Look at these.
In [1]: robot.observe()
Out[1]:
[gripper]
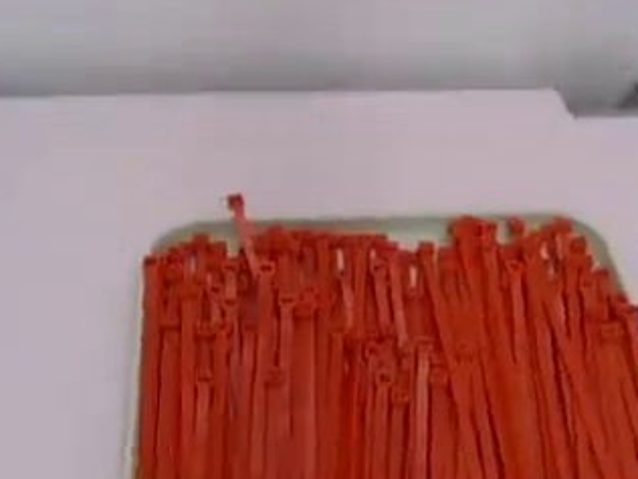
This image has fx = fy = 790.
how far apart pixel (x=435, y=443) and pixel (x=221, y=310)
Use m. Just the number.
0.131

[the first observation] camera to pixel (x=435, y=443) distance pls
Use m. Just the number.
0.364

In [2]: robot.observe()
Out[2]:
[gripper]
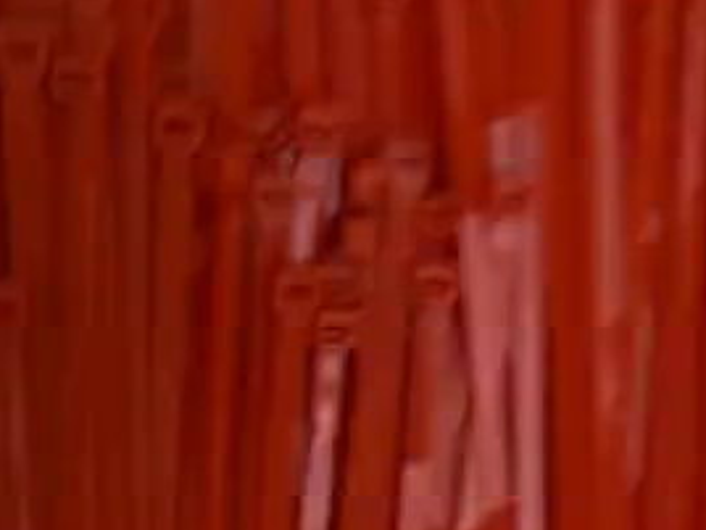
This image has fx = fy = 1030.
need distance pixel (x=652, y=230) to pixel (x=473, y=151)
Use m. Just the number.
0.043

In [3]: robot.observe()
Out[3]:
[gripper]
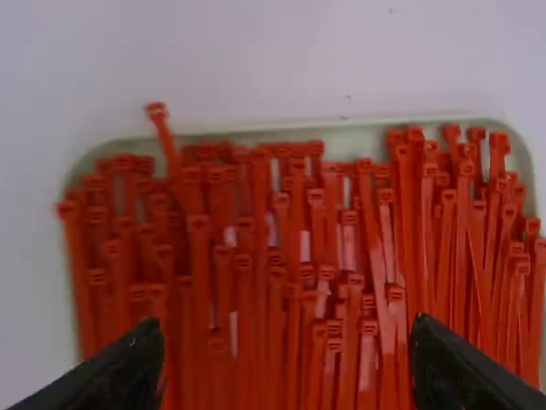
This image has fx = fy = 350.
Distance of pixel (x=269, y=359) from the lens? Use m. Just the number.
0.183

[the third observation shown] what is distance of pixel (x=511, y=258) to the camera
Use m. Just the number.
0.201

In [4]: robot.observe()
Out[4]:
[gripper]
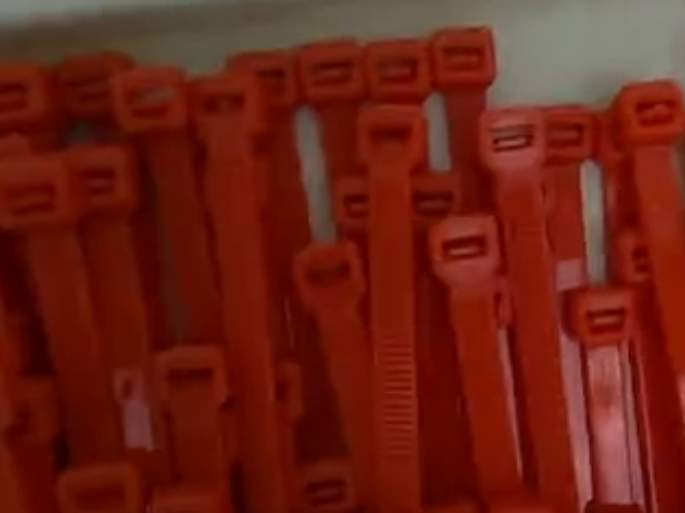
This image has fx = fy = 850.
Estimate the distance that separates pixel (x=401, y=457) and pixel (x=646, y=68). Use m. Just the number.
0.067

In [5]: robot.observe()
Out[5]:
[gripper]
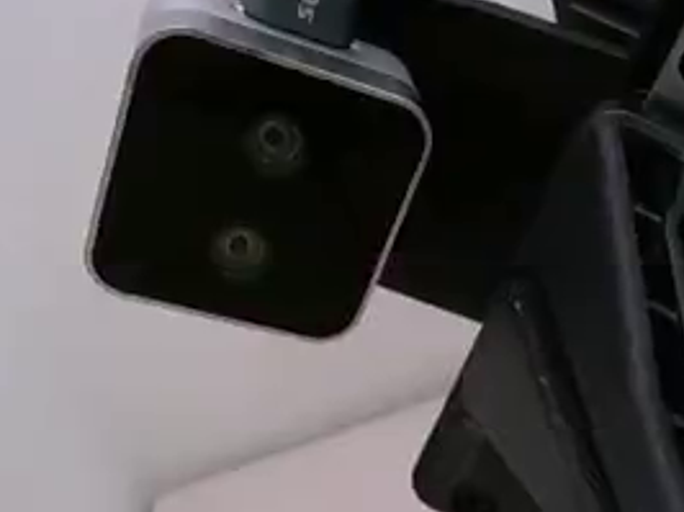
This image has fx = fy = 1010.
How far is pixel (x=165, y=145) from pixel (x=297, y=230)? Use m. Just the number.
0.022

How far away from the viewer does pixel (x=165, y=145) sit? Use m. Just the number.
0.142

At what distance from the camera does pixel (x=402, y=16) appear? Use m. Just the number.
0.154

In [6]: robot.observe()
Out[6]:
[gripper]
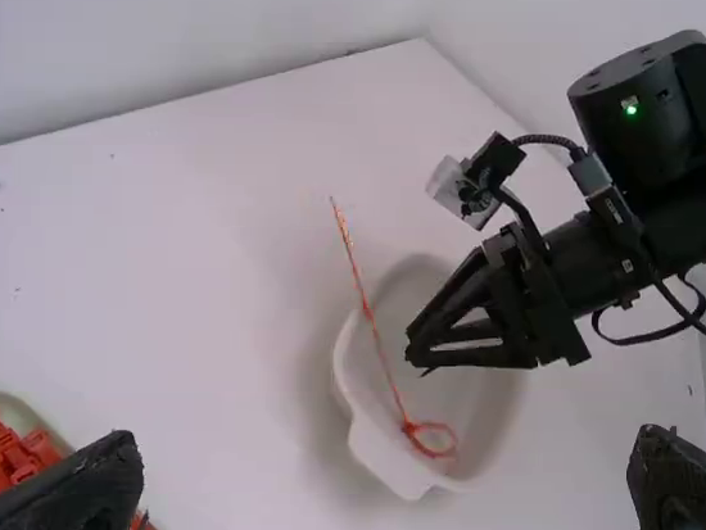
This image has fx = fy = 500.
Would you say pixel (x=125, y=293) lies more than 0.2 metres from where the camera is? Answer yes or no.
Yes.

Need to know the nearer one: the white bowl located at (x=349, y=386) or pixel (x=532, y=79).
white bowl located at (x=349, y=386)

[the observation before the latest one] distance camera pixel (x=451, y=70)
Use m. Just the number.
0.156

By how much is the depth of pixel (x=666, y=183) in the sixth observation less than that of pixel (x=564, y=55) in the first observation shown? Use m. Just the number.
0.317

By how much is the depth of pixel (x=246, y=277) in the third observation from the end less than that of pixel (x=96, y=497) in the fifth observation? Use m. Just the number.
0.773

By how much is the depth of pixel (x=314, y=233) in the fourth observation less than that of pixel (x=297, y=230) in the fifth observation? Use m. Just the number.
0.024

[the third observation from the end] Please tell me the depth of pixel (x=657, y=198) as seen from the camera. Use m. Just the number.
0.117

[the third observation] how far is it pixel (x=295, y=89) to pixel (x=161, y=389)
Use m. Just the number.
0.173

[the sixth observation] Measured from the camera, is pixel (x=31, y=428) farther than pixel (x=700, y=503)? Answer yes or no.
Yes.

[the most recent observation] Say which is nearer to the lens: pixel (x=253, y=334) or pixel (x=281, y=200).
pixel (x=253, y=334)

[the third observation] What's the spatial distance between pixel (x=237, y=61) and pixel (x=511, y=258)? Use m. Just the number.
0.196

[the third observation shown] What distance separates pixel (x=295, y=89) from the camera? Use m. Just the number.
0.202

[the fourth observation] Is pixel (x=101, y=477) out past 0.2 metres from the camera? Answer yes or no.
No.

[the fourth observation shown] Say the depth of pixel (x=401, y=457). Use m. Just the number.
0.118

